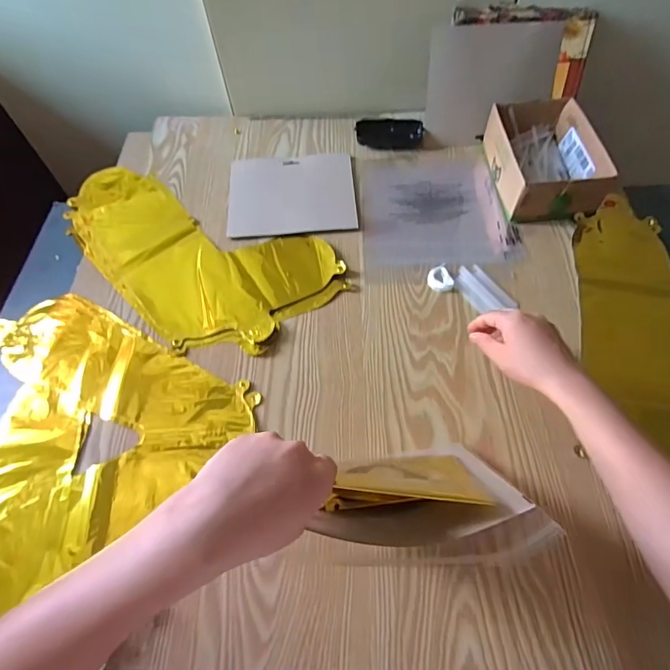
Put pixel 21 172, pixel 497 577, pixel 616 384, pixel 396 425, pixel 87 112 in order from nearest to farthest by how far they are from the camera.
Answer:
pixel 497 577, pixel 396 425, pixel 616 384, pixel 87 112, pixel 21 172

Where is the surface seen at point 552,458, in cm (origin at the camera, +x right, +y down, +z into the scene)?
(23.0, 13.1, 46.1)

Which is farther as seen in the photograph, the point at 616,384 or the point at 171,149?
the point at 171,149

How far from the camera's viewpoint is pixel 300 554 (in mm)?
422

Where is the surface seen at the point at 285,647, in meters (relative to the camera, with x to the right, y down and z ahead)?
(-0.044, 0.276, 0.384)

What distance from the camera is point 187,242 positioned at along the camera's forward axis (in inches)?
25.54

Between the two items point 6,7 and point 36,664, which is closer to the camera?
point 36,664

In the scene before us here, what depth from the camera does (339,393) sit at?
0.511m

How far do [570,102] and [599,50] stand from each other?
18.5 cm

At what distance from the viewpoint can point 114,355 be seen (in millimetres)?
552

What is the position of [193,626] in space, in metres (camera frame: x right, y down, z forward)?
(-0.129, 0.267, 0.398)

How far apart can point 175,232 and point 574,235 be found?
0.585m

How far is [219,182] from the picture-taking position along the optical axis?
716mm

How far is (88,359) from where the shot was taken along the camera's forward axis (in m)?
0.553

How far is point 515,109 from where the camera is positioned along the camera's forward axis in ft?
2.232

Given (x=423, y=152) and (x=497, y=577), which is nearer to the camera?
(x=497, y=577)

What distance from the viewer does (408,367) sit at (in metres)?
0.524

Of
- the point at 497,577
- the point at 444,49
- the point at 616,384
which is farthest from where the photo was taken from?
the point at 444,49

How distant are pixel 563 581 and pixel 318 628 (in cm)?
23.0

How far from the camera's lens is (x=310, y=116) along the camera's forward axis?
0.793 meters

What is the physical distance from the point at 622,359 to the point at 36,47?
1127mm

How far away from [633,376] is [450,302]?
238 mm

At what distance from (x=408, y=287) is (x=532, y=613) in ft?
1.239
